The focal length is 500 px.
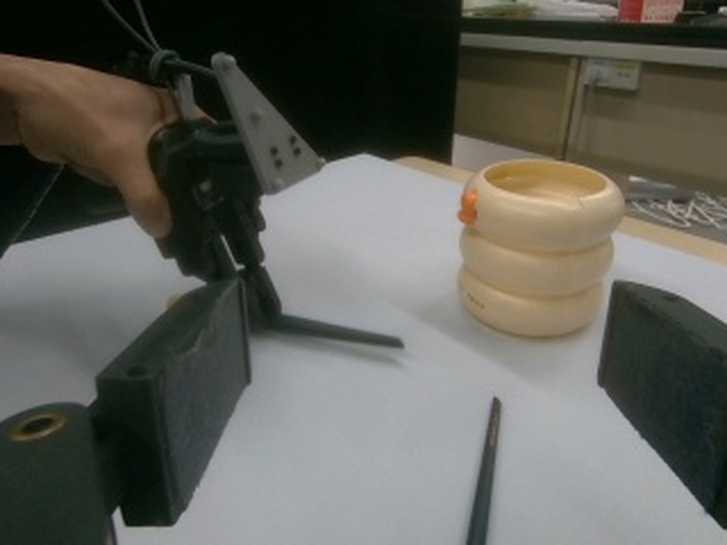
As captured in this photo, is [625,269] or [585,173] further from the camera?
[625,269]

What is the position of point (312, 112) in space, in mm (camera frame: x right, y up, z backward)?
(-129, 408, -1262)

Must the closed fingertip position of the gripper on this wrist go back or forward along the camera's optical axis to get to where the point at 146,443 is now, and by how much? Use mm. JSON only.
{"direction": "back", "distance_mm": 46}

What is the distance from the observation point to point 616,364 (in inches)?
3.77

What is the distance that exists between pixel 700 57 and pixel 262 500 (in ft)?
5.218

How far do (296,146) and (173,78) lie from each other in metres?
0.082

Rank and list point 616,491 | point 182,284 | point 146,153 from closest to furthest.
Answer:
point 616,491 < point 146,153 < point 182,284

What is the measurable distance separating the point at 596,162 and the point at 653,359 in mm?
1823

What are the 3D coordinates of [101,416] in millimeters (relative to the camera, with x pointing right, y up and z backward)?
(-34, -19, -65)

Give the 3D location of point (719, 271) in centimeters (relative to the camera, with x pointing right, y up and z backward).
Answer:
(30.3, 0.1, -40.8)

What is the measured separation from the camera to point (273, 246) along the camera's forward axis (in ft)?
1.545

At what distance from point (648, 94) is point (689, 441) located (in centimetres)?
174.5

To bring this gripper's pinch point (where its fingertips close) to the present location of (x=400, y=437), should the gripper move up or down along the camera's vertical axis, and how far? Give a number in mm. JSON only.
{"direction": "down", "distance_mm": 82}

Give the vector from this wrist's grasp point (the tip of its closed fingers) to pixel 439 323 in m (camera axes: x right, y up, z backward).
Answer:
(0.043, -0.030, -0.244)

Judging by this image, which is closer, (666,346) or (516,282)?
(666,346)

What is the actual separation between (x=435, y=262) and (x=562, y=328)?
13.9 centimetres

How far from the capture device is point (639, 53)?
1.399 meters

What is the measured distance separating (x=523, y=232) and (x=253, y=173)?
0.528 feet

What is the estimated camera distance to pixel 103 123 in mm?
264

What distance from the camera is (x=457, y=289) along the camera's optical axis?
396 mm

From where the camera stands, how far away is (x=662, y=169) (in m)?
1.550

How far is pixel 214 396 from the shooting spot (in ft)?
0.275

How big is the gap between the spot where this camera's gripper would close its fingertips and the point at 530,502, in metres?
0.167

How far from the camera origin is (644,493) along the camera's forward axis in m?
0.229

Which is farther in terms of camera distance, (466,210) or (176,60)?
(466,210)

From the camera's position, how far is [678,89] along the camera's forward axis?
1437mm

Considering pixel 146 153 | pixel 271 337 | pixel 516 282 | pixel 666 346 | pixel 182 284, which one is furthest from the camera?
pixel 182 284
